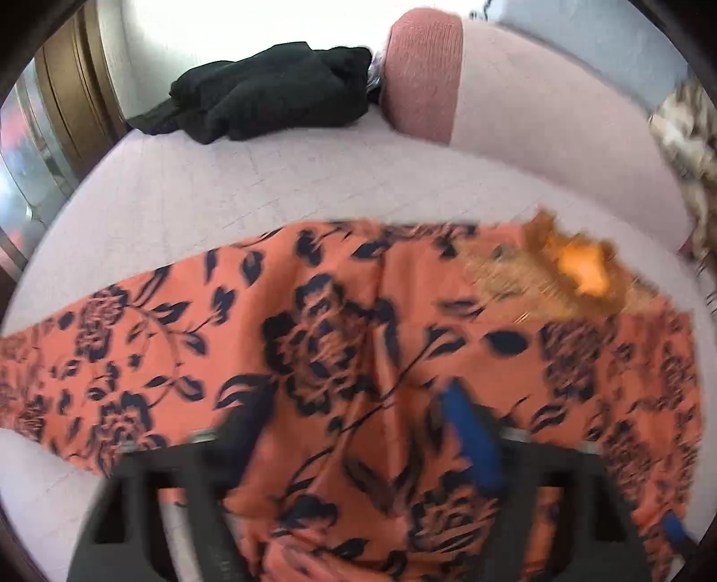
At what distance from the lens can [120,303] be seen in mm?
156

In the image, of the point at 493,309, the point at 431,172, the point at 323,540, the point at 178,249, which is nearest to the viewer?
the point at 323,540

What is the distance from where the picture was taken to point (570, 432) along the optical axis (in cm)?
11.6

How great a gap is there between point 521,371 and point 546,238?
0.444ft

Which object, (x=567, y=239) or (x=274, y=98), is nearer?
(x=567, y=239)

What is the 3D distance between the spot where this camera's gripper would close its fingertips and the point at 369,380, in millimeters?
12

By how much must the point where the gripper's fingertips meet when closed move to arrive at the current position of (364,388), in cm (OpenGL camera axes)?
(0.4, -0.7, -0.6)

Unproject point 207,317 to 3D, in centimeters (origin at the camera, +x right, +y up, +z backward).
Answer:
(-8.9, -0.6, -14.6)

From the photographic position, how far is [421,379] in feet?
0.468

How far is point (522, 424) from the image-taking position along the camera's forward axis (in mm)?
122

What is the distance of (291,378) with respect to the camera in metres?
0.131

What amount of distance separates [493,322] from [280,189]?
0.682 ft

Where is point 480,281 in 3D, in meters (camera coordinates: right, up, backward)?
(0.083, 0.017, -0.173)

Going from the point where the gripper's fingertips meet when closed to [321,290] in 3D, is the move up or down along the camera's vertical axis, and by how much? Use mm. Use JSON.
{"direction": "up", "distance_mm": 44}

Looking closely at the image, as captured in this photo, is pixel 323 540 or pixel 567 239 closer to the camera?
pixel 323 540

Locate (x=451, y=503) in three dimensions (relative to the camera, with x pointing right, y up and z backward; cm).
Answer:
(4.9, -10.1, -10.9)

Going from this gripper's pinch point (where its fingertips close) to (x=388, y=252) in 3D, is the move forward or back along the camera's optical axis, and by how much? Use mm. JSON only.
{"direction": "forward", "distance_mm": 50}

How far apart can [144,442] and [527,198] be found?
40.9 cm

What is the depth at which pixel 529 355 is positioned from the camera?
143 millimetres

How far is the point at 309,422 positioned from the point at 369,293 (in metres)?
0.083

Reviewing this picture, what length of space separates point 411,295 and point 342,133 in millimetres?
239

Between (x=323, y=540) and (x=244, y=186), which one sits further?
(x=244, y=186)

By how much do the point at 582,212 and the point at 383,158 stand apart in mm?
280

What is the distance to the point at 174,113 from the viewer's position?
28.6 centimetres

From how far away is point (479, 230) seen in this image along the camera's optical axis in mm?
195

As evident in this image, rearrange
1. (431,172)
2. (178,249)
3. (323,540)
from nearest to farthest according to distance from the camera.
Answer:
(323,540)
(178,249)
(431,172)

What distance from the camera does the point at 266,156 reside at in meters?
0.252
